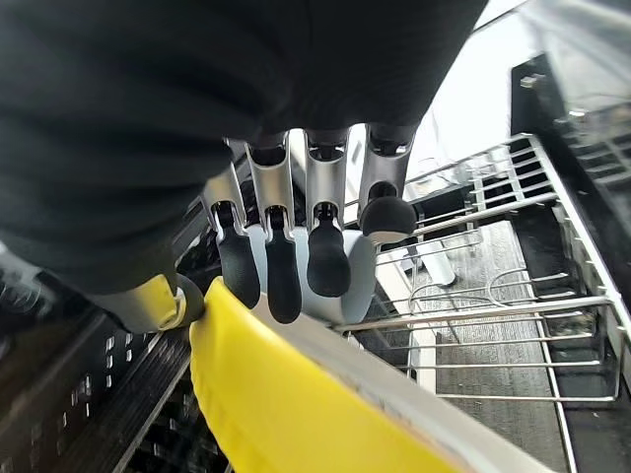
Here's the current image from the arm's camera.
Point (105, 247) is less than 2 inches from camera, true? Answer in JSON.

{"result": false}

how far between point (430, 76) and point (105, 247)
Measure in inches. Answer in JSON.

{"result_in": 3.3}

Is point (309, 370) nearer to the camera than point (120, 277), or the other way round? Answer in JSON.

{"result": "point (120, 277)"}

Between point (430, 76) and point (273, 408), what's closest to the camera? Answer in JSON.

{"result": "point (430, 76)"}

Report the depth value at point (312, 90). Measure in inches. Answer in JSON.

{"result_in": 2.8}

